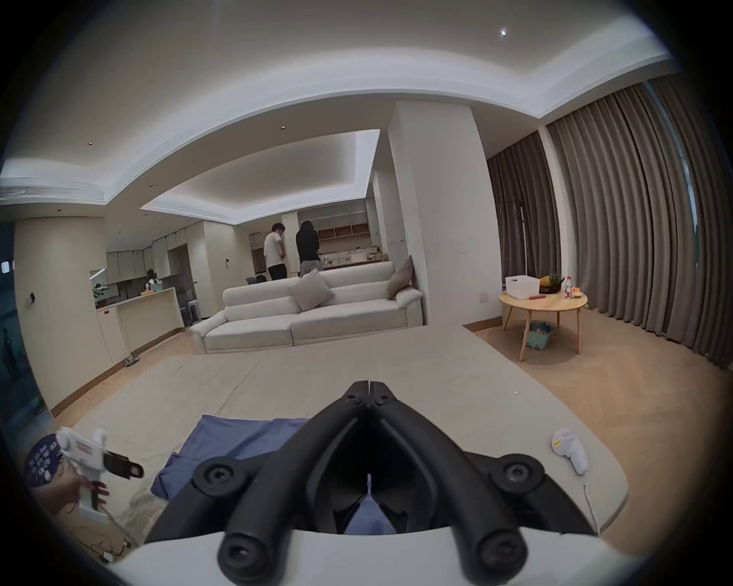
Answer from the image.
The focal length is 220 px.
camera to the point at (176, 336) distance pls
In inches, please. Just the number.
127.8
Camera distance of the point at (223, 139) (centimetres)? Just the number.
153.9
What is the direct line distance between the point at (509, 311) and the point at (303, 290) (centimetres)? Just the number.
220.7
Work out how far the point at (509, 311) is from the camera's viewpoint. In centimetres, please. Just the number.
177.5
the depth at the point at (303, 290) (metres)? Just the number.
2.462
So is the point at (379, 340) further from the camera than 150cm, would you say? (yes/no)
no
